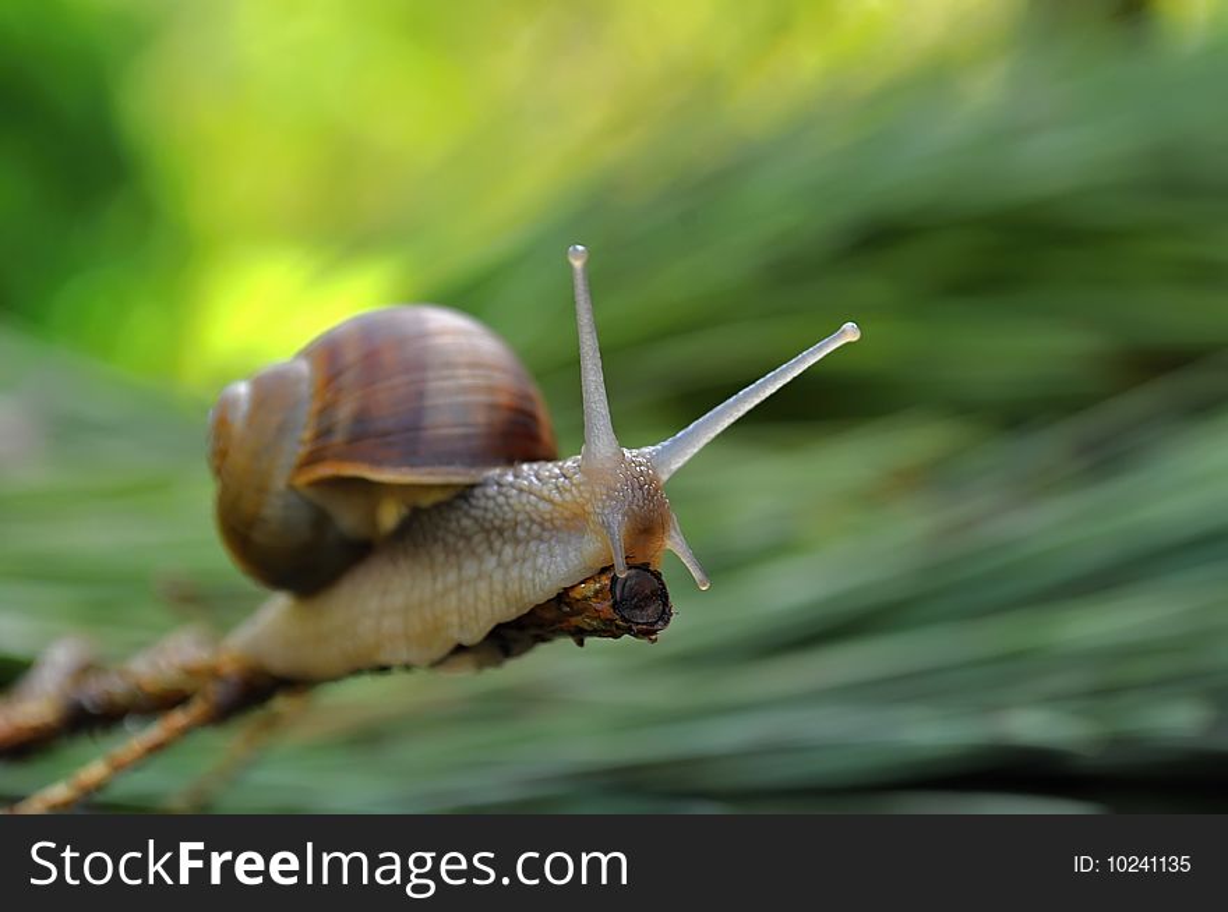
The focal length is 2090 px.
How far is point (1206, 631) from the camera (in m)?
0.235
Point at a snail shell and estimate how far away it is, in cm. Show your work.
Pixel: (366, 439)
Opposite edges: (218, 518), (514, 356)
Span in pixels = √((514 - 218)² + (518 - 356)²) = 337 px
Physical span ≈ 3.5 cm
Depth = focal length × physical span / span in pixels = 2090 × 3.5 / 337 = 21.7 cm
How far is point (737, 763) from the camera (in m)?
0.242
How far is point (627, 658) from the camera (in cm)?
27.0
